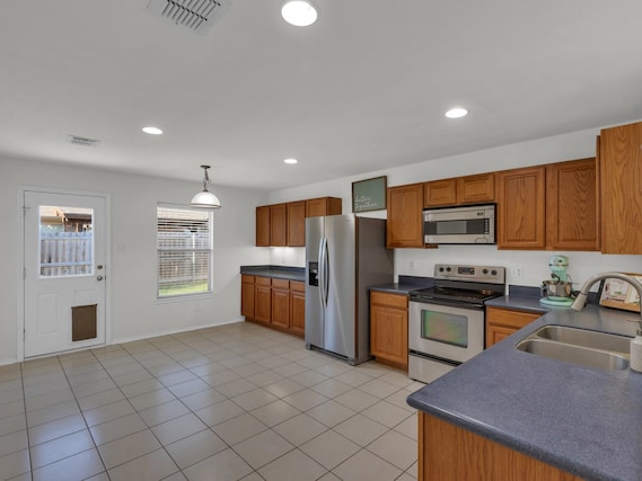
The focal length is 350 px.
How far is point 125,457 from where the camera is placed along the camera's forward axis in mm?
2280

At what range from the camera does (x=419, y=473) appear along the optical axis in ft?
3.80

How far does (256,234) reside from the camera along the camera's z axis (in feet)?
20.6

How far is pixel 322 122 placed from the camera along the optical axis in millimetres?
2773

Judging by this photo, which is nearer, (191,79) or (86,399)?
(191,79)

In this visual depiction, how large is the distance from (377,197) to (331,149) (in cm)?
122

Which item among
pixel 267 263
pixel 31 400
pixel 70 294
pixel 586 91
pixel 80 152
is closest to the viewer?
pixel 586 91

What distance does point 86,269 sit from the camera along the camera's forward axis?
14.9 ft

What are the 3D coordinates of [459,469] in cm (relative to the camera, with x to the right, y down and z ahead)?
(43, 70, 105)

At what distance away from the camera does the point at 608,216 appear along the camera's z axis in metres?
2.26

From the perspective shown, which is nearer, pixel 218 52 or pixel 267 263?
pixel 218 52

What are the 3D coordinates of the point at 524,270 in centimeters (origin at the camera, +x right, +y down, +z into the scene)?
(195, 29, 327)

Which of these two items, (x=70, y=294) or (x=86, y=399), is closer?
(x=86, y=399)

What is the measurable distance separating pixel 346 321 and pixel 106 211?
136 inches

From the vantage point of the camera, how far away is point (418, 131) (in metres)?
2.97

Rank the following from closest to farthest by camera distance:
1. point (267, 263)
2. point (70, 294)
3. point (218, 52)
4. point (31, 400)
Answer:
1. point (218, 52)
2. point (31, 400)
3. point (70, 294)
4. point (267, 263)

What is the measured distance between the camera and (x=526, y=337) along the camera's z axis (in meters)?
1.80

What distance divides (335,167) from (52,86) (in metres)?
2.84

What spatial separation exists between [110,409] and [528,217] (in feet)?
12.9

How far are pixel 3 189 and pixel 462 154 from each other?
5101 millimetres

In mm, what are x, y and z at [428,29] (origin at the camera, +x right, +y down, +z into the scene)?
(490, -960, 1563)

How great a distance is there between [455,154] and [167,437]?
3689 millimetres

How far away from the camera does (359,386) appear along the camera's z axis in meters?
3.32
